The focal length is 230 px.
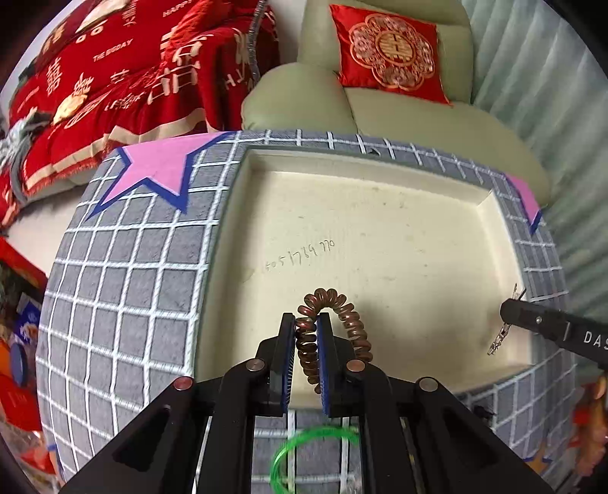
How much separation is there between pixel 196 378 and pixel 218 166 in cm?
21.6

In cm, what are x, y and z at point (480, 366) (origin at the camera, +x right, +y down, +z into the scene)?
(16.1, 9.8, 15.7)

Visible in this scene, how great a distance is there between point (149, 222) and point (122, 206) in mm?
57

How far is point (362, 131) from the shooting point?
0.43m

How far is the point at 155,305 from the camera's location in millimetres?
165

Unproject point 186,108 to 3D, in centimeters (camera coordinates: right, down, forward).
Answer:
(-34.4, -43.5, 50.2)

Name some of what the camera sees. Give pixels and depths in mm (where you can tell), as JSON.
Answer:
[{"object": "cream tray", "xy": [236, 212], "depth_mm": 190}, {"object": "green plastic ring", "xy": [315, 452]}, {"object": "springy brown coil hair tie", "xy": [332, 323]}]

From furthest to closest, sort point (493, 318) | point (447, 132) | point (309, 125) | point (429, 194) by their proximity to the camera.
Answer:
point (447, 132) > point (309, 125) > point (429, 194) > point (493, 318)

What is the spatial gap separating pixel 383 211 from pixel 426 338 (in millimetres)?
124

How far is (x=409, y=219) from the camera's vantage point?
21.6 cm

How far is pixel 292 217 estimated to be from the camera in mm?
205

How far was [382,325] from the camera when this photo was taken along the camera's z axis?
169 mm

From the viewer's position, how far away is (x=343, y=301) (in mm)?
131

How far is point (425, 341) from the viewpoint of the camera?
6.50 inches

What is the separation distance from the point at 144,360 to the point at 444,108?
0.95 metres

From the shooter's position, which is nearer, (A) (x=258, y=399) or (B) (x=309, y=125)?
(A) (x=258, y=399)

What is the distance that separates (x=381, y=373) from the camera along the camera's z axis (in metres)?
0.07
